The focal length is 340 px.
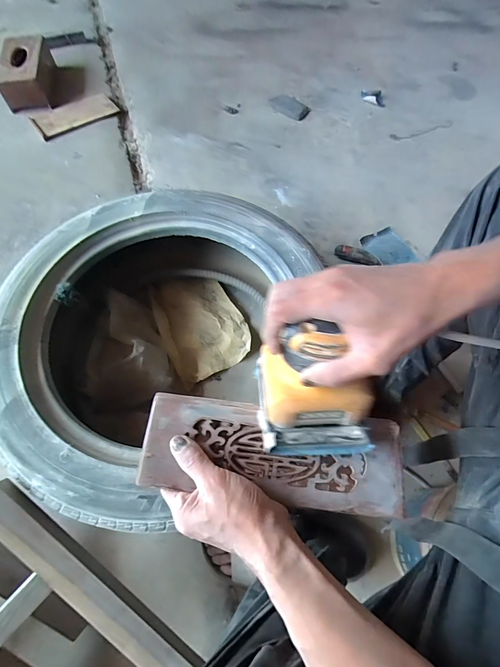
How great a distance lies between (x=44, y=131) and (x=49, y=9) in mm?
806

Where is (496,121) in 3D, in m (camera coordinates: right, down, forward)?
(0.856, -0.735, 1.168)

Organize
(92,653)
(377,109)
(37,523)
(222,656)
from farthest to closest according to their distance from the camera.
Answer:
(377,109)
(92,653)
(37,523)
(222,656)

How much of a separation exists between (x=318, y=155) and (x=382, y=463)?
37.77 inches

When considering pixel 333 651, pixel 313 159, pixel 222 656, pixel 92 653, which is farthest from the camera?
pixel 313 159

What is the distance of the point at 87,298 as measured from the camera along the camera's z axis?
0.66m

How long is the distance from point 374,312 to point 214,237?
47.2 centimetres

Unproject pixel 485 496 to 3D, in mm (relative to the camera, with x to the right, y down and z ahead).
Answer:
(245, 170, 350)

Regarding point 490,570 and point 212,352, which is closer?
point 490,570

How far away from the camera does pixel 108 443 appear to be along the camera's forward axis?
1.578 ft

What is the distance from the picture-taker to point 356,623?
229 mm

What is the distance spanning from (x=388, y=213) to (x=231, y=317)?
546 mm

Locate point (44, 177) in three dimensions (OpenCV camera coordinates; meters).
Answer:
(-0.587, -0.445, 0.961)

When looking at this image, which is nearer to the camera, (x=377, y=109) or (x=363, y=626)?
(x=363, y=626)

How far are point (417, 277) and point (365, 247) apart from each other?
26.33 inches

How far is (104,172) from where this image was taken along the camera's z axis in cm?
97.0

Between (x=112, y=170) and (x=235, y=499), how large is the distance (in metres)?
1.00

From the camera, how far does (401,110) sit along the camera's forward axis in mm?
1131

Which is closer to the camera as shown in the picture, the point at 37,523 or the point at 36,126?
the point at 37,523

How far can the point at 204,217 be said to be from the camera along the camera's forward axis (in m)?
0.64

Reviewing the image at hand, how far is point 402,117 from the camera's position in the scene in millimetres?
1116

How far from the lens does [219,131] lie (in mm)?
1058

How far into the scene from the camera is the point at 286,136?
3.456 feet
